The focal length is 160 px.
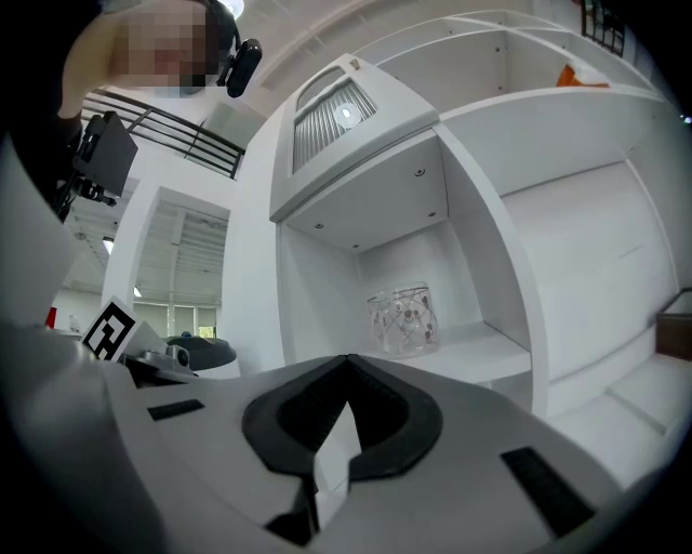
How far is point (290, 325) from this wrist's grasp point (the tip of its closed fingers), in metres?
0.148

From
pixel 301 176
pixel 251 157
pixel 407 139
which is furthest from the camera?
pixel 251 157

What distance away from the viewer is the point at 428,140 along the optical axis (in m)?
0.146

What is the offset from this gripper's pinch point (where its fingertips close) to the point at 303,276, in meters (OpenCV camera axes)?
(-0.071, -0.052, 0.166)

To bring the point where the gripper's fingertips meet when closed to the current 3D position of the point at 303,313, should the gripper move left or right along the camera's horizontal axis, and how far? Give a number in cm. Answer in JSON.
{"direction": "left", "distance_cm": 6.6}

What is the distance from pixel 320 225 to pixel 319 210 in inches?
1.76

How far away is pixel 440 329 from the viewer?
12.55 inches

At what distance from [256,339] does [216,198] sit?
163.2 cm

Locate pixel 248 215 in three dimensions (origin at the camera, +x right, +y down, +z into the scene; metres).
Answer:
(-0.754, -0.450, 1.070)

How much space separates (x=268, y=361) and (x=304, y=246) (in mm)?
646

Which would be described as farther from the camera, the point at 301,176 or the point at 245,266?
the point at 245,266

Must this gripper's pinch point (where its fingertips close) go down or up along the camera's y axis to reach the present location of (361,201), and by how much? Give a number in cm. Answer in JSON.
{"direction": "up", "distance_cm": 17.0}

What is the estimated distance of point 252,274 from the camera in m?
0.863

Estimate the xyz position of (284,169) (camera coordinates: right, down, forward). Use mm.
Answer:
(-124, -208, 273)

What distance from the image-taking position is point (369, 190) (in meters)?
0.223

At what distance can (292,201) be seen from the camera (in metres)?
0.244

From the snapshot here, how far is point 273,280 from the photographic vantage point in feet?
2.339

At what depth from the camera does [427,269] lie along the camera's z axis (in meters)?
0.355

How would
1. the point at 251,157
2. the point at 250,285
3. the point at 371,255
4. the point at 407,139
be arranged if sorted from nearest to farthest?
1. the point at 407,139
2. the point at 371,255
3. the point at 250,285
4. the point at 251,157

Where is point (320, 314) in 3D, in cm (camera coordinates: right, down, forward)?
(-5.1, 6.9, 28.6)

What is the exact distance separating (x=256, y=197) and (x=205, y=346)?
3.316 feet

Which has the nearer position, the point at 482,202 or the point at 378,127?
the point at 482,202

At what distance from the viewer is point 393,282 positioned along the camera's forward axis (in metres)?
0.394

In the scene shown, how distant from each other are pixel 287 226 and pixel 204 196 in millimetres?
1865

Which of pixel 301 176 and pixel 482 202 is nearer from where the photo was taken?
pixel 482 202

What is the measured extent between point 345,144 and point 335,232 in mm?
161

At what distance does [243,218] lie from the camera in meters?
1.131
